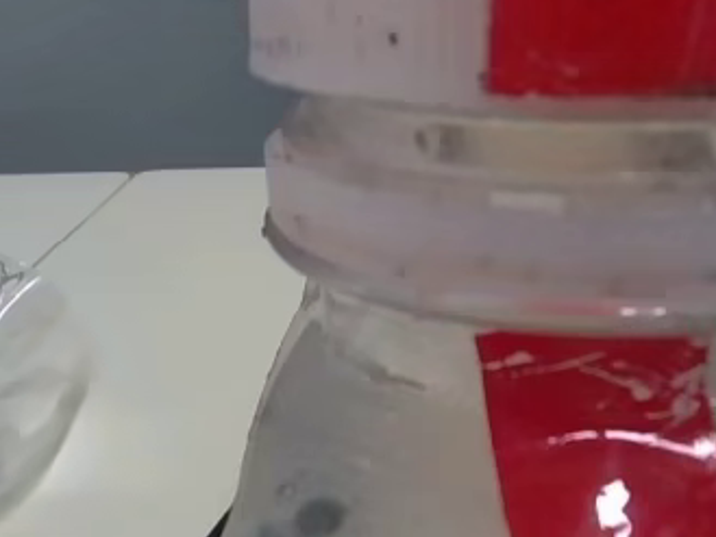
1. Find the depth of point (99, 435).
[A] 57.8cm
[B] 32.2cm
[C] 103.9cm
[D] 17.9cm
B
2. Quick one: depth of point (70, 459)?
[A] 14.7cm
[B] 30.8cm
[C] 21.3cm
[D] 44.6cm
B
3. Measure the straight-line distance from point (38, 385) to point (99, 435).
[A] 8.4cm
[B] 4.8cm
B
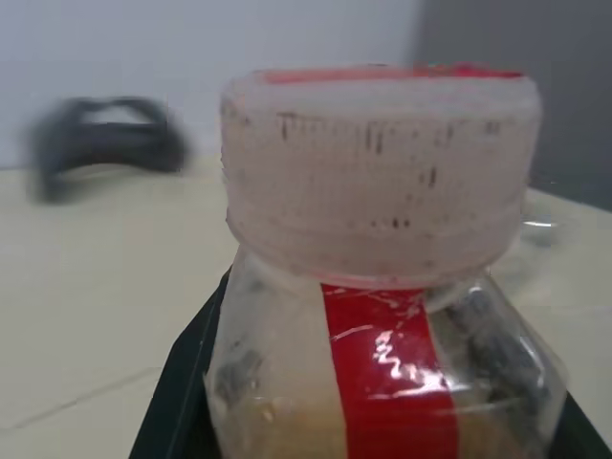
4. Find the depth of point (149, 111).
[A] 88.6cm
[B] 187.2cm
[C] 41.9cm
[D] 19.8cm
C
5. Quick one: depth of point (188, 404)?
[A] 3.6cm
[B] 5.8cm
B
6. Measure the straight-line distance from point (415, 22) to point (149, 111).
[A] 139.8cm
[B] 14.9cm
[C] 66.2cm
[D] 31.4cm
C
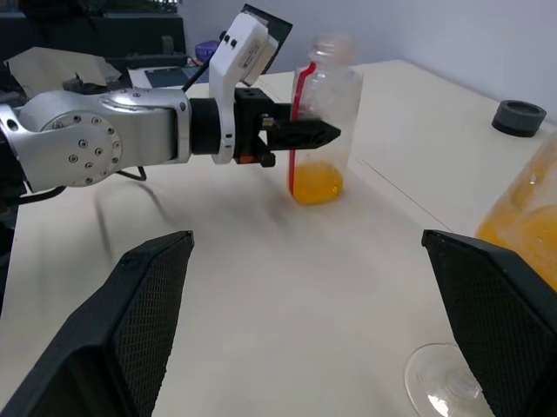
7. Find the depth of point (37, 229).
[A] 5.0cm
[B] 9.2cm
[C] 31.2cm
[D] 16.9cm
C
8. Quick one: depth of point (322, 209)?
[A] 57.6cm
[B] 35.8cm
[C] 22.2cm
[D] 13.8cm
B
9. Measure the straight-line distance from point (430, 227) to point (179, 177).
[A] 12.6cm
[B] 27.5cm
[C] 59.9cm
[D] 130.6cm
B
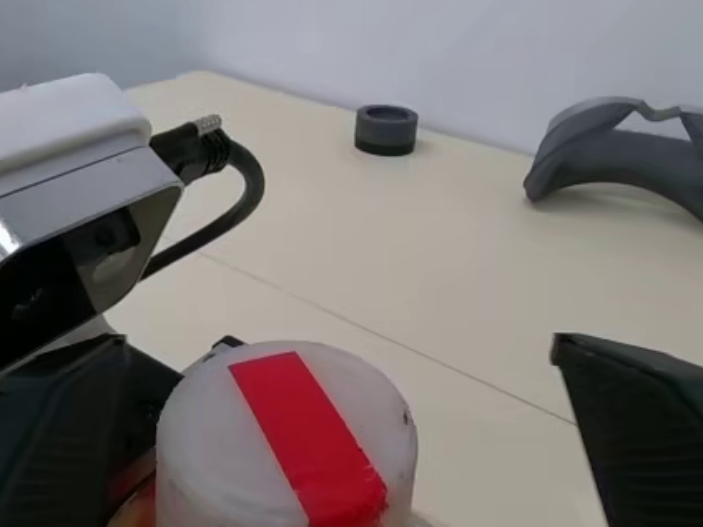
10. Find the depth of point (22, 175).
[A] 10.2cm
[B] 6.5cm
A
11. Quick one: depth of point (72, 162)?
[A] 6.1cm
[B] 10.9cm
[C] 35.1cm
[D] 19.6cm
B
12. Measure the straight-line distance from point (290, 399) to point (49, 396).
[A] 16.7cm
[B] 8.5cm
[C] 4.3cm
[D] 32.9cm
C
